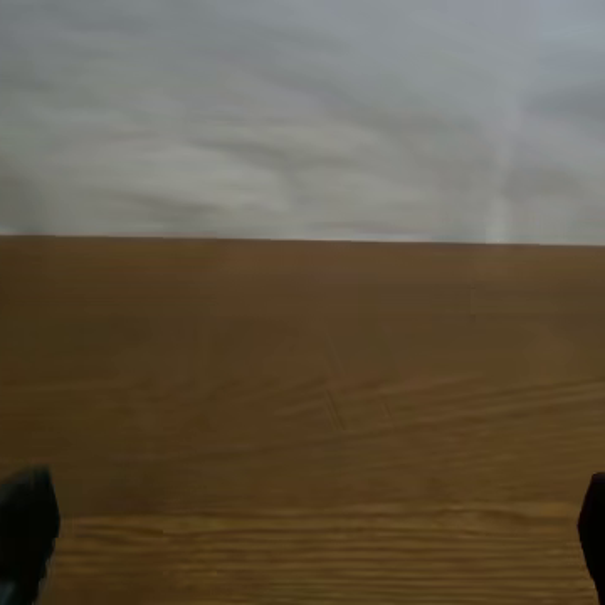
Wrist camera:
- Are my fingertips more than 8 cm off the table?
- yes
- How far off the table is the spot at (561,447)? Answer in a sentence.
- Relative to the table, the height of the spot at (561,447) is 0.0 cm.
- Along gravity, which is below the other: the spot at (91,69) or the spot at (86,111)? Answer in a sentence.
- Of the spot at (91,69) and the spot at (86,111), the spot at (86,111) is lower.
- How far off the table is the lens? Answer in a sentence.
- The camera is 25.5 cm above the table.
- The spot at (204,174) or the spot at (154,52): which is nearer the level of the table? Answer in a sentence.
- Of the spot at (204,174) and the spot at (154,52), the spot at (204,174) is lower.
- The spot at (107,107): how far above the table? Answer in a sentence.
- The spot at (107,107) is 14.2 cm above the table.
